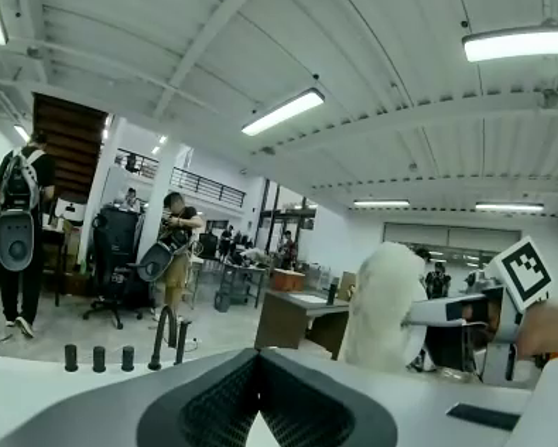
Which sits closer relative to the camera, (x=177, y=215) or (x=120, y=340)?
(x=120, y=340)

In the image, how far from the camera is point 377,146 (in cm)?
300.0

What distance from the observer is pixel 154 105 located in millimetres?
2651

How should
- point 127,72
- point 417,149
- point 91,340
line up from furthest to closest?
point 417,149
point 127,72
point 91,340

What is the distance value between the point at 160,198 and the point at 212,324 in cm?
192.6

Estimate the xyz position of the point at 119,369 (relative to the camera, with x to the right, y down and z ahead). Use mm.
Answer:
(-528, 482, 501)

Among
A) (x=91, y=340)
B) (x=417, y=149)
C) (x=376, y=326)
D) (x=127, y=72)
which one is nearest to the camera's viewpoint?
(x=376, y=326)

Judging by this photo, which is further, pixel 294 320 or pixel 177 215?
pixel 177 215

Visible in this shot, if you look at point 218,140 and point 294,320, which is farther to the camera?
point 218,140

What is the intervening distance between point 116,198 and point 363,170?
474.4 cm

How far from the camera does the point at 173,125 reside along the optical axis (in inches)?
115.21

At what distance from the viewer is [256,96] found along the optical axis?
2.44 meters

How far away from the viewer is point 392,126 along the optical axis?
2.23 meters

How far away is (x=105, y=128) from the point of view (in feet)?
8.98

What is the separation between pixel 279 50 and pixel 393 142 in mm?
1937

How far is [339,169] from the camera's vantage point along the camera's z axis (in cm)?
405.8

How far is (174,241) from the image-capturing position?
2174 millimetres

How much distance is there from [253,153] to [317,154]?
1.19 metres

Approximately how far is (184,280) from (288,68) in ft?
8.29

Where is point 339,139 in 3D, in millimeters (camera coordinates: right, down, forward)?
(800, -1106, 2733)

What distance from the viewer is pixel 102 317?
169.4 cm

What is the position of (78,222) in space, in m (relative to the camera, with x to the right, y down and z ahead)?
(-3.160, -0.093, 2.581)

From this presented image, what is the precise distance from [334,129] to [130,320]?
3424 millimetres
